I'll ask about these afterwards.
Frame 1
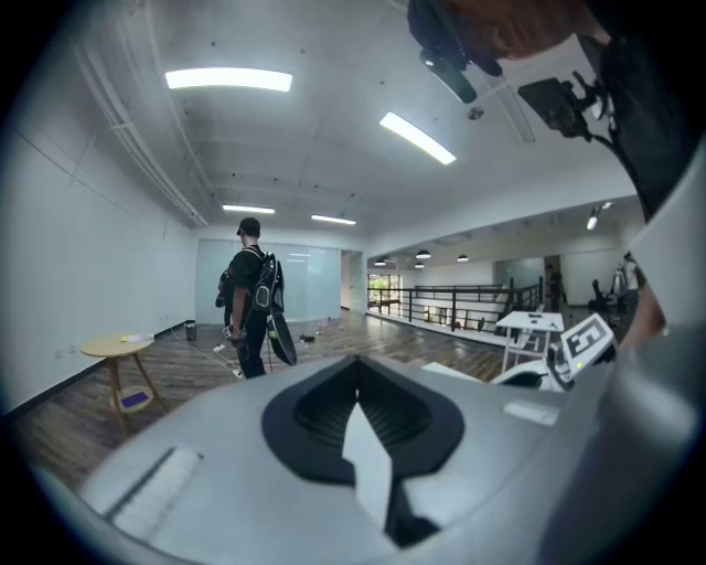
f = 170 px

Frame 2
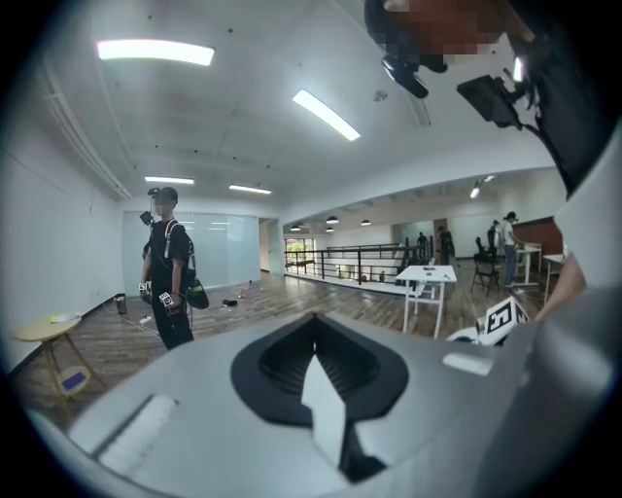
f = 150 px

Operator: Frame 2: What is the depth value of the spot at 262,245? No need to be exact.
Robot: about 569 centimeters
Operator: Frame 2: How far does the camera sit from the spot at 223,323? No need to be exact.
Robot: about 180 centimeters
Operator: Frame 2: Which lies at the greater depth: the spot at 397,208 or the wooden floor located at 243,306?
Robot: the spot at 397,208
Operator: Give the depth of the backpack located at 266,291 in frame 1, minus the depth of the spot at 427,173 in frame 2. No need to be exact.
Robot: -95 centimeters
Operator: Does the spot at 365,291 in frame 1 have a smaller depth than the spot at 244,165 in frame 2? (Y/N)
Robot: N
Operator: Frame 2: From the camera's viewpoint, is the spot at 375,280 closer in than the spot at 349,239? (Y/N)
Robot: Y
